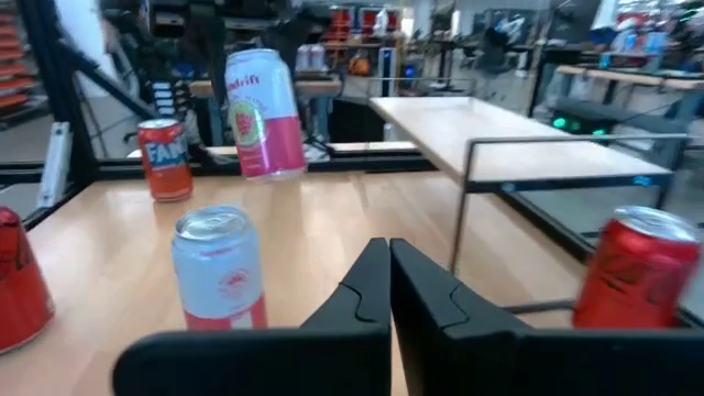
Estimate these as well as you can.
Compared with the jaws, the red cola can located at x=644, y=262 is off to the right.
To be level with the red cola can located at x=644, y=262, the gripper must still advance 5.1 inches.
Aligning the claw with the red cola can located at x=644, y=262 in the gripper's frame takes 8.0 inches to the right and 3.2 inches down.
